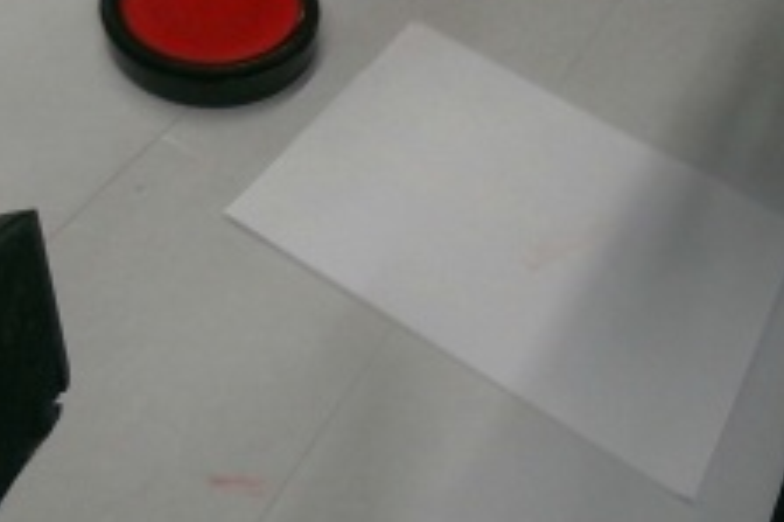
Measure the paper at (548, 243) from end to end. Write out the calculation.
Physical span ≈ 14.7 cm
Edge pixels: (331, 109), (748, 367)
Apparent span = √((748 - 331)² + (367 - 109)²) = 490 px
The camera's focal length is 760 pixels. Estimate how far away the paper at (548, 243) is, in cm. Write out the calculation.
Distance = focal length × physical span / apparent span = 760 × 14.7 / 490 = 22.8 cm
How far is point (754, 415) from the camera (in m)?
0.21
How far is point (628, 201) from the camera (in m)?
0.24
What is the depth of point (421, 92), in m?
0.25
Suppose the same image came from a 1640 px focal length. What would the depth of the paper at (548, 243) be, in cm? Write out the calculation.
Distance = focal length × physical span / apparent span = 1640 × 14.7 / 490 = 49.2 cm
